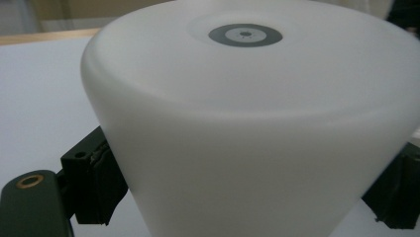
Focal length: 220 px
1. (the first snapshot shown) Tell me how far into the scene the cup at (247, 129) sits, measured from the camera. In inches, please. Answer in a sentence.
The z-distance from the camera to the cup at (247, 129) is 1.8 in.
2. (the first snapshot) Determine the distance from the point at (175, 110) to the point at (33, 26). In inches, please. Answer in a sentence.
The point at (175, 110) and the point at (33, 26) are 67.3 in apart.
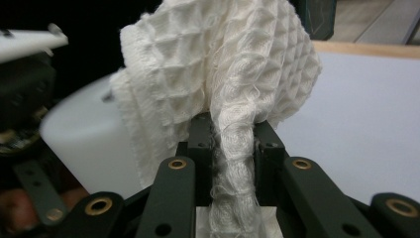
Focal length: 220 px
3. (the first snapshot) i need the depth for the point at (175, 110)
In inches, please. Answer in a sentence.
The point at (175, 110) sits 1.9 in from the camera.
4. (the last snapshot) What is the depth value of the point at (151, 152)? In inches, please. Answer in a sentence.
Along the camera's viewing axis, the point at (151, 152) is 3.8 in out.
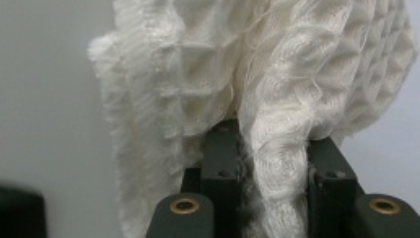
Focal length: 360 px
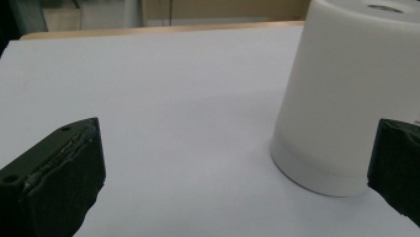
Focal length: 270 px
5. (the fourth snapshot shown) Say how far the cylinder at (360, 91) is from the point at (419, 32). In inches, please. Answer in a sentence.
The straight-line distance between the cylinder at (360, 91) and the point at (419, 32) is 1.5 in.
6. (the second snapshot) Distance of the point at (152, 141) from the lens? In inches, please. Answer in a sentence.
The camera sees the point at (152, 141) at a depth of 3.8 in.
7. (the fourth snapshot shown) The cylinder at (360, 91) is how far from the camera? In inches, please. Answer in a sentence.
The scene depth at the cylinder at (360, 91) is 6.0 in.
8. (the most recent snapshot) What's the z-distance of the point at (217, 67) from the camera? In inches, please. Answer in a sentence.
The distance from the camera to the point at (217, 67) is 13.9 in.
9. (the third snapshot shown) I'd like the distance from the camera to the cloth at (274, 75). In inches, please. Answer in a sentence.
Measured from the camera, the cloth at (274, 75) is 3.4 in away.
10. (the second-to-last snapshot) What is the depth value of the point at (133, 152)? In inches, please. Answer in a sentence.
Seen from the camera, the point at (133, 152) lies at a depth of 3.8 in.
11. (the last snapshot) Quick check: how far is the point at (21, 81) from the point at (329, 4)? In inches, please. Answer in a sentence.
The point at (21, 81) and the point at (329, 4) sit about 12.5 in from each other.
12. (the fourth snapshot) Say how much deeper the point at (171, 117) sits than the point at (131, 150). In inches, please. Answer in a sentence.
Relative to the point at (131, 150), the point at (171, 117) is further back by 1.6 in.
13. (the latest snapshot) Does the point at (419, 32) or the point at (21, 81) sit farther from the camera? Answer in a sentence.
Comparing how far the point at (419, 32) and the point at (21, 81) are from the camera, the farther is the point at (21, 81).
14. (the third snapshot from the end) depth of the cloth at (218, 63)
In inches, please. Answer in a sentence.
Looking through the camera, the cloth at (218, 63) is about 3.7 in away.
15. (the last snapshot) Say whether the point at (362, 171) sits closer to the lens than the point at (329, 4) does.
no
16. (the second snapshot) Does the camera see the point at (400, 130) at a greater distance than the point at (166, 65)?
yes
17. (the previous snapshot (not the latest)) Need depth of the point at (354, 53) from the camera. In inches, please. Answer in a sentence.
The distance from the camera to the point at (354, 53) comes out to 3.6 in.
